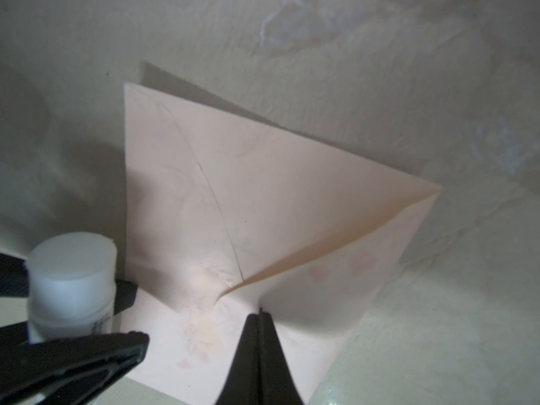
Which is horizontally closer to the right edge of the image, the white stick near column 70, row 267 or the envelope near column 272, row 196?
the envelope

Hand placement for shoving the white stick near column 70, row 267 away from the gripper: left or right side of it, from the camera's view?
right

